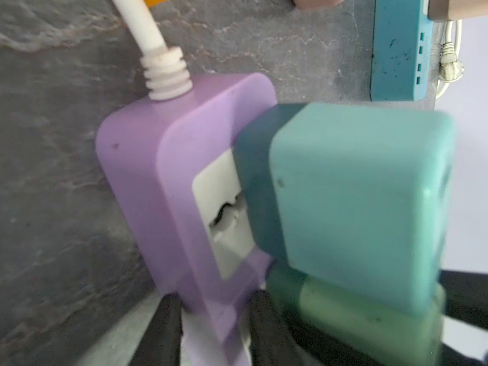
Q: Would you disagree or agree that, from the camera's view, the green plug at (367, 320) is not on the gripper's left?
A: agree
Q: Sorting by position in the frame with the lowest in the image listed first, which of the green plug at (367, 320) or the purple power strip at (170, 181) comes first?
A: the green plug
Q: Cropping in from just one edge, from which edge, bottom or top, would the purple power strip at (170, 181) survive longer than the green plug at (367, 320)?
A: bottom
Q: Suppose the planner flips the frame vertically. Which side, right or left, holds the purple power strip at (170, 181)?
A: left
